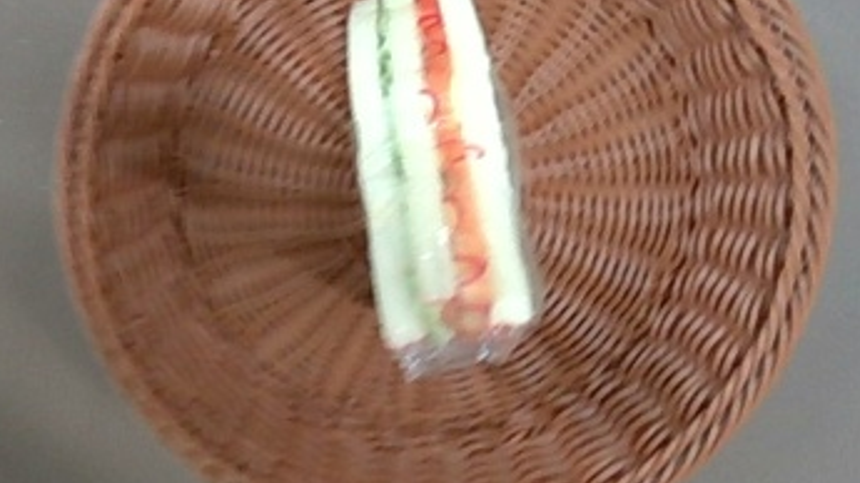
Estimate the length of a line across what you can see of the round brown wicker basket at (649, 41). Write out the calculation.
Real size: about 28.8 cm
Edge pixels: (61, 179), (833, 179)
Size in the image = 833 - 61 = 772 px
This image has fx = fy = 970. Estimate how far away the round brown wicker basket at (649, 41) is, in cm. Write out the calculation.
Distance from the camera = focal length * real size / size in the image = 970 * 28.8 / 772 = 36.2 cm
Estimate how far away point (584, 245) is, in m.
0.403
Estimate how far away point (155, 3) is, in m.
0.365
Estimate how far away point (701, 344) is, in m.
0.385
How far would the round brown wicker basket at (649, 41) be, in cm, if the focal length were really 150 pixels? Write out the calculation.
Distance from the camera = focal length * real size / size in the image = 150 * 28.8 / 772 = 5.6 cm
